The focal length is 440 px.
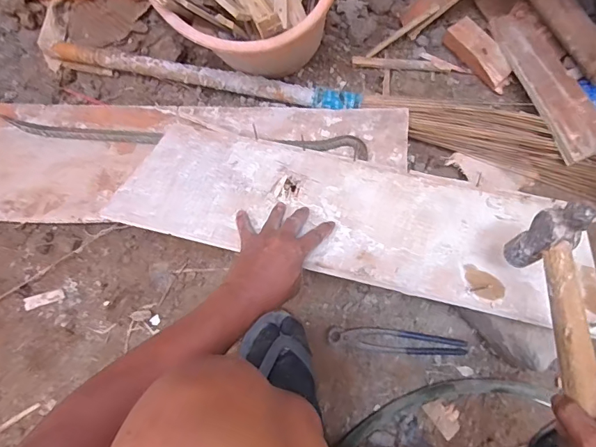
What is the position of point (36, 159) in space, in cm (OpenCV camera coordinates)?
(-42.8, -10.5, 76.0)

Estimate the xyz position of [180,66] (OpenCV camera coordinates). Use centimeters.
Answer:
(-21.2, -28.7, 81.8)

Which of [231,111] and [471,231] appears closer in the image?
[471,231]

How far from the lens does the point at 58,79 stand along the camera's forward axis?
2.904 ft

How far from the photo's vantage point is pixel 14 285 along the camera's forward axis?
2.484ft

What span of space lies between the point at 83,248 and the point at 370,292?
487 mm

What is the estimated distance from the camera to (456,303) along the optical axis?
1.650ft

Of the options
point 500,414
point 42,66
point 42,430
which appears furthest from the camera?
point 42,66

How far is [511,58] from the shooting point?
0.770 metres

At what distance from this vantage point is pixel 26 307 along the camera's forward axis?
2.476ft

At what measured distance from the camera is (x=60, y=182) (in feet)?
2.456

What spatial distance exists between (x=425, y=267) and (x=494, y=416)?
34.9 cm

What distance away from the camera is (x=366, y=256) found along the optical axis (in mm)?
544

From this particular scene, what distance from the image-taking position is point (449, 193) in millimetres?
632

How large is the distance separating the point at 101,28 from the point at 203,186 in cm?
48.6

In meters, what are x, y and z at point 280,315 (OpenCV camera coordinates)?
(-0.026, 0.149, 0.712)

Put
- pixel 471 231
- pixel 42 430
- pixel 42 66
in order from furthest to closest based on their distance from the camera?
pixel 42 66
pixel 471 231
pixel 42 430

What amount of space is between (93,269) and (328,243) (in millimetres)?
436

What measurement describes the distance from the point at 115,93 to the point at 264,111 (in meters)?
0.309

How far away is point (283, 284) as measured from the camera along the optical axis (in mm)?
478

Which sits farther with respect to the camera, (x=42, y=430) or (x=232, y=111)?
(x=232, y=111)

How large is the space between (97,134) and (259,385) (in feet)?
2.023

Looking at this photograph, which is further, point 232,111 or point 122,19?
point 122,19
